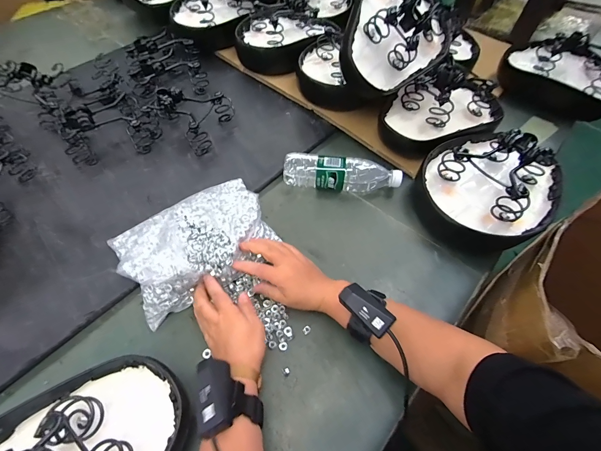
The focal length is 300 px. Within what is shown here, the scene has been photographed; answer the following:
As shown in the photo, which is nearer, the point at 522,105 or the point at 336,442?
the point at 336,442

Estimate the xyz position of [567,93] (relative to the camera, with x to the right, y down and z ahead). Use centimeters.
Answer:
(61.7, -30.4, 68.9)

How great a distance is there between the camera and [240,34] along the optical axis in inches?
31.11

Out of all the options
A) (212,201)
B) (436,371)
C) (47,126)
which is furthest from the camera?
(47,126)

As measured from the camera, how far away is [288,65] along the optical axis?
2.335ft

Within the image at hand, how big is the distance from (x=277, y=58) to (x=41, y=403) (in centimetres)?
75.2

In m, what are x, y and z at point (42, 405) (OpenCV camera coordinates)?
(-0.296, 0.206, 0.338)

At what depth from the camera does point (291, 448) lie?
36.7 cm

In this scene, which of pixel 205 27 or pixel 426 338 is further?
pixel 205 27

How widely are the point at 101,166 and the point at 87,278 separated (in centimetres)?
25.9

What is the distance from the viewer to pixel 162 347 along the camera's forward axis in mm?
443

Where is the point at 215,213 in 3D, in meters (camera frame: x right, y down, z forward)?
(-0.141, -0.019, 0.498)

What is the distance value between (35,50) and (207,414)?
3.688 ft

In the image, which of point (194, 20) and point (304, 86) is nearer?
point (304, 86)

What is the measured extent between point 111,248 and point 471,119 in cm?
74.7

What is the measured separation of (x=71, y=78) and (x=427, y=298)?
94.3cm

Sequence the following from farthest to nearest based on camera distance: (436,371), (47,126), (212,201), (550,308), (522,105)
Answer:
1. (522,105)
2. (47,126)
3. (212,201)
4. (550,308)
5. (436,371)

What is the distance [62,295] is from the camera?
458 millimetres

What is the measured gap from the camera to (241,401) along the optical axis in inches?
12.43

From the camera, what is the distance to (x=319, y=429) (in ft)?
1.252

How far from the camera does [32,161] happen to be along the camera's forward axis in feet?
2.021

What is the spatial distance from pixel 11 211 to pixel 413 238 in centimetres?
74.1

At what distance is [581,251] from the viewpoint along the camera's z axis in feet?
2.925
